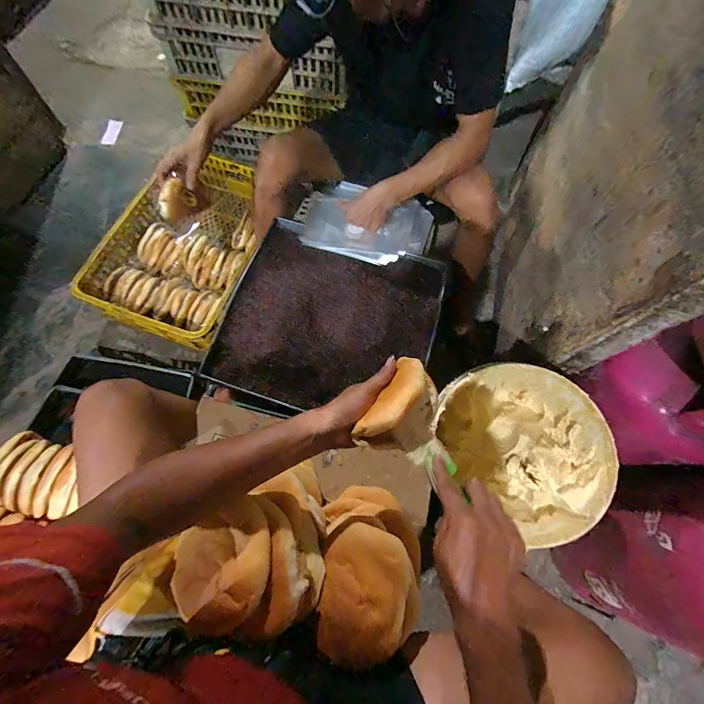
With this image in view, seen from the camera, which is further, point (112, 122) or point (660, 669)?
point (112, 122)

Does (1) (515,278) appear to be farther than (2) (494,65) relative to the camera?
Yes

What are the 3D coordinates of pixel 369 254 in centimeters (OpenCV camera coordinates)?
(4.4, -23.9, 84.7)

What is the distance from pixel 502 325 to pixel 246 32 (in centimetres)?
112.8

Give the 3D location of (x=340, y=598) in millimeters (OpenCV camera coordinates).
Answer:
(-14, 315, 438)

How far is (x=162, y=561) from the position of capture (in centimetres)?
44.3

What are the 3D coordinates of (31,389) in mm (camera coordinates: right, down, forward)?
(-959, 112, 1029)

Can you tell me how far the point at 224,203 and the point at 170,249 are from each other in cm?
32.0

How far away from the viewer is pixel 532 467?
0.663 metres

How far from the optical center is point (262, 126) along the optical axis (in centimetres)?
125.0

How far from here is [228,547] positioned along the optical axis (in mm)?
407

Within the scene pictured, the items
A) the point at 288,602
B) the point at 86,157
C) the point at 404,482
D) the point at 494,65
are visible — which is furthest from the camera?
the point at 86,157

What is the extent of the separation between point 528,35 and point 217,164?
1.049 metres

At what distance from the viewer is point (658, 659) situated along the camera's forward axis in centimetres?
81.9

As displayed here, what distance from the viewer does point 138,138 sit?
1.414 meters

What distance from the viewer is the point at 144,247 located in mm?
1105

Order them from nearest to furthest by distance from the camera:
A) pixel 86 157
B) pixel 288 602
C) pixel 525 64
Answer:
pixel 288 602, pixel 525 64, pixel 86 157

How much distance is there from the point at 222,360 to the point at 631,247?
76.1 cm

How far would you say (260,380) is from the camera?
72.9 cm

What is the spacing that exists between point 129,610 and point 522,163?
5.207 ft

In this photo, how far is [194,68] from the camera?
3.579 feet

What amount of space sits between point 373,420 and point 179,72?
4.348 ft

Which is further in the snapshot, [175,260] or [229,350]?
[175,260]
